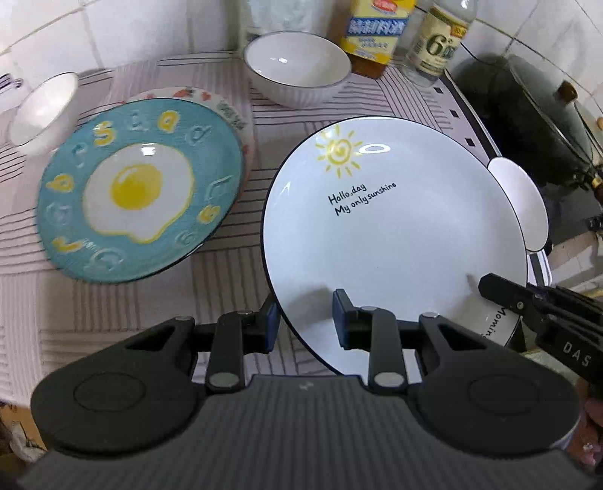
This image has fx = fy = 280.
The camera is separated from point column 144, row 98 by 0.24 m.
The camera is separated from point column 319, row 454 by 0.04 m.
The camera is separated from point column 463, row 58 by 0.42 m.
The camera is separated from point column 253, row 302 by 0.22 m.
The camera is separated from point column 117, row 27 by 0.24 m.
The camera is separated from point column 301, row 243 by 0.17 m.
